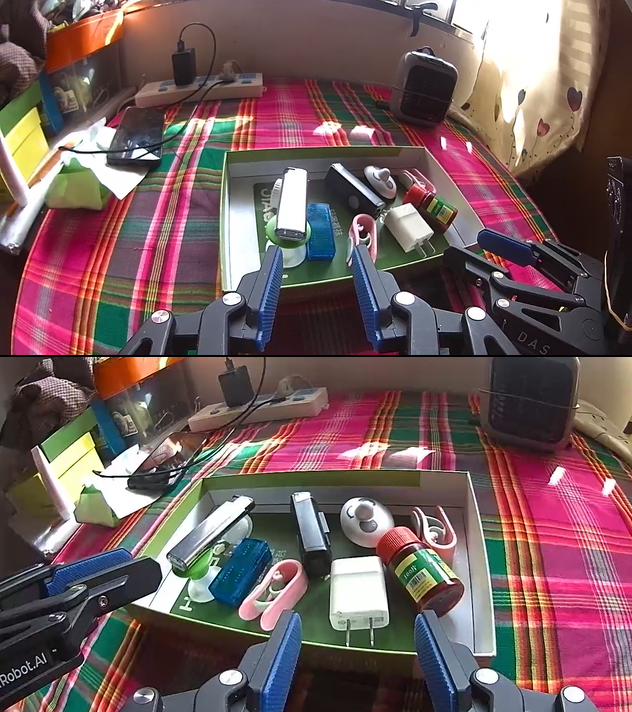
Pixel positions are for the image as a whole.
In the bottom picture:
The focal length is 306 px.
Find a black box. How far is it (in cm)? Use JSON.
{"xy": [310, 534], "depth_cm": 19.9}
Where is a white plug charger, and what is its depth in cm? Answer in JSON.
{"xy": [359, 592], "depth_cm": 17.0}
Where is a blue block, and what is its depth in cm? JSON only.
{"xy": [241, 572], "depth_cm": 19.9}
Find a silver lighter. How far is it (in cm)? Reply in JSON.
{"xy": [209, 534], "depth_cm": 19.2}
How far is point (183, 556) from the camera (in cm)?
17.5
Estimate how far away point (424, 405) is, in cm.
42.4
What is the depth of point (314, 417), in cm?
43.0
